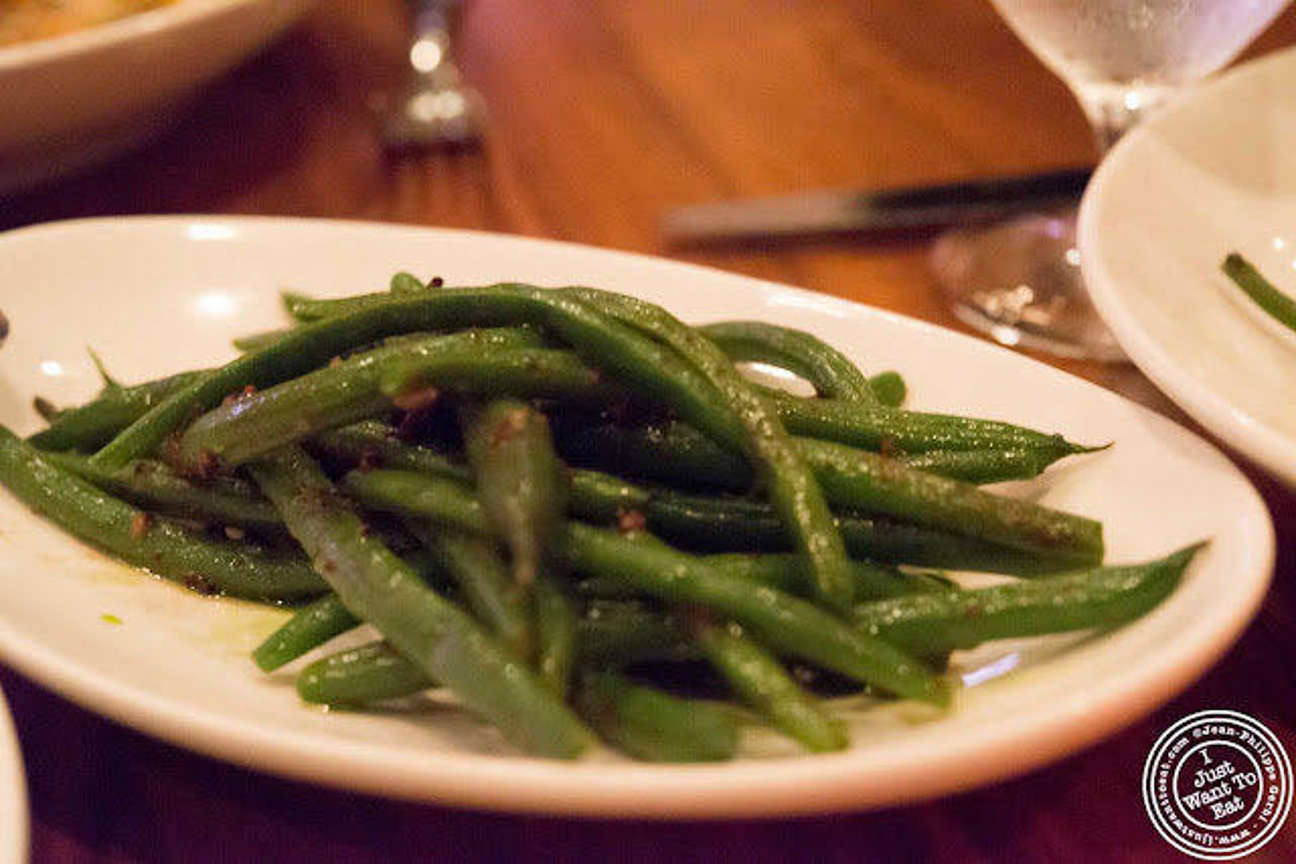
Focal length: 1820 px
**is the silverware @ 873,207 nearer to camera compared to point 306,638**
Nope

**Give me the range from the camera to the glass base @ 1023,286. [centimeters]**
50.6cm

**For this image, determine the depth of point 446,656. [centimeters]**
33.3cm

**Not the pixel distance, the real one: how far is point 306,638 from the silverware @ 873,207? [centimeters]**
25.6cm

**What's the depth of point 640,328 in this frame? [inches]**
14.5in

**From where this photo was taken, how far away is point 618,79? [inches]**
26.4in

